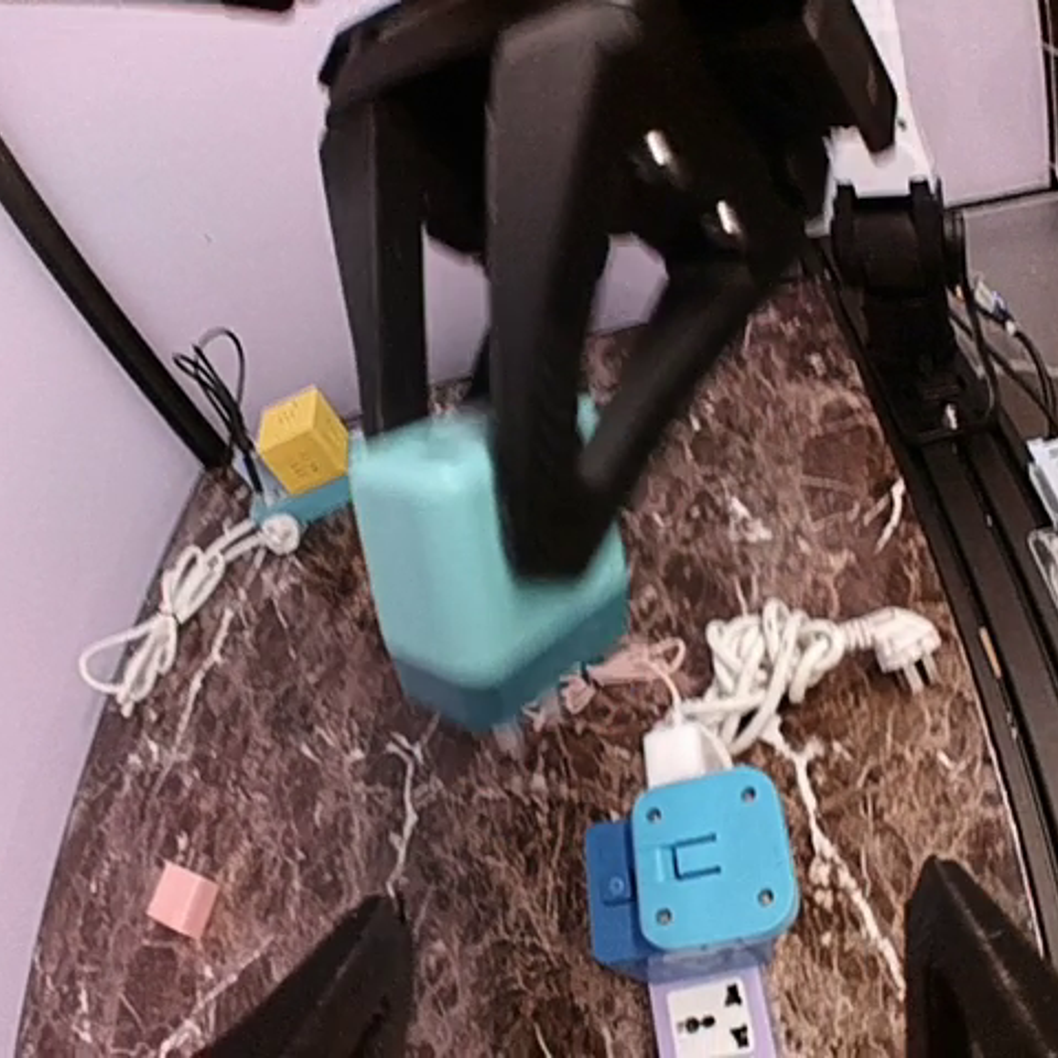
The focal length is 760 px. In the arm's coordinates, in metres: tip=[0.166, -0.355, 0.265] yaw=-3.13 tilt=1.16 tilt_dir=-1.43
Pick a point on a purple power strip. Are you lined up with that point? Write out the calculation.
Purple power strip: at (702, 1023)
Where the gripper would land, going straight down: (804, 1027)
Offset right in the image ≈ -0.040 m
Offset up in the image ≈ 0.004 m
Image right, in the arm's axes = (cos(yaw), sin(yaw)) = (cos(-3.13), sin(-3.13)) = (-1.000, -0.012)
Image up, in the arm's axes = (-sin(yaw), cos(yaw)) = (0.012, -1.000)
Move = offset right × image right + offset up × image up = -0.040 × (-1.000, -0.012) + 0.004 × (0.012, -1.000) = (0.040, -0.004) m
Target = tip + move = (0.166, -0.355) + (0.040, -0.004) = (0.206, -0.359) m
Length of the move = √(0.040² + (-0.004)²) = 0.040 m
Lined up (within 0.02 m)? 0.040 ≥ 0.02, so no
